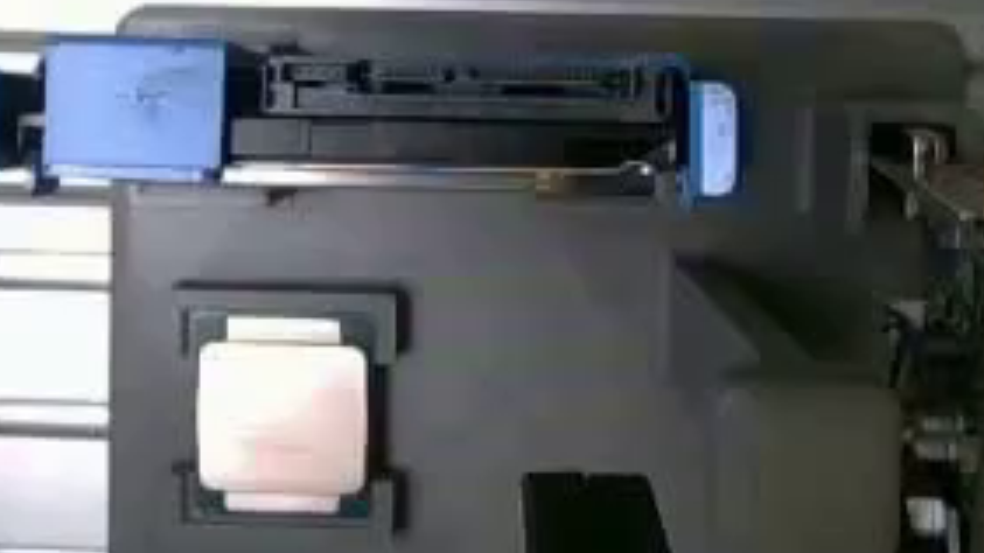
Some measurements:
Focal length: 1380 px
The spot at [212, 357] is 24 millimeters above the table.
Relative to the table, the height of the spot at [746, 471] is 148 millimeters.
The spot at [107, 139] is 164 millimeters above the table.
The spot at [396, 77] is 157 millimeters above the table.
